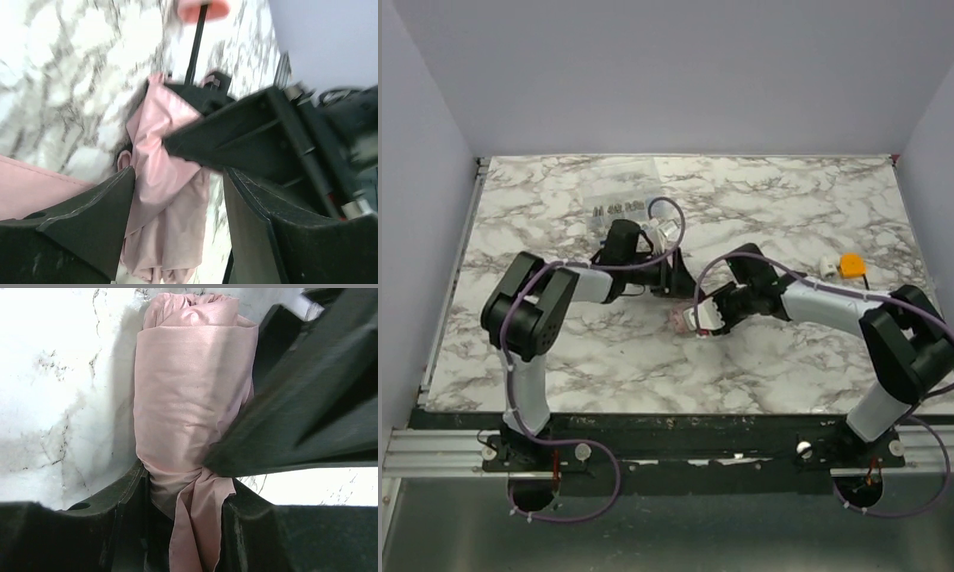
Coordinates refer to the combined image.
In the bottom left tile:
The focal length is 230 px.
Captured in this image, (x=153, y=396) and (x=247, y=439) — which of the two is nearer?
(x=247, y=439)

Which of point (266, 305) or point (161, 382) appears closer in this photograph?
point (161, 382)

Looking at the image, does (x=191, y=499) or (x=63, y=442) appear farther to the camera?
(x=63, y=442)

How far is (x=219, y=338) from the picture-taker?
0.342ft

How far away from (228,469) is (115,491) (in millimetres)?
46

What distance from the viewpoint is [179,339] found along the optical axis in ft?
0.344

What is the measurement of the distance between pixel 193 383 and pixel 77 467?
0.287 ft

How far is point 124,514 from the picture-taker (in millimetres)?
76

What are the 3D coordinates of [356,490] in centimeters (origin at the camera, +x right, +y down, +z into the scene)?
(25.6, 9.0, 35.3)

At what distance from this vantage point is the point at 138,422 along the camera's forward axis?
4.77 inches

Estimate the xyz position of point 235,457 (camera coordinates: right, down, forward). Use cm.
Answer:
(1.8, 1.1, 9.5)

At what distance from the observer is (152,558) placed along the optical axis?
11.9 centimetres

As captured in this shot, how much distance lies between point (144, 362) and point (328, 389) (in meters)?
0.082

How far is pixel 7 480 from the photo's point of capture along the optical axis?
4.80 inches

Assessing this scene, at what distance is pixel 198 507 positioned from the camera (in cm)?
10.3

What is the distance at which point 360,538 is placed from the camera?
3.1 centimetres

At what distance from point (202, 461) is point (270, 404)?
4.5 cm
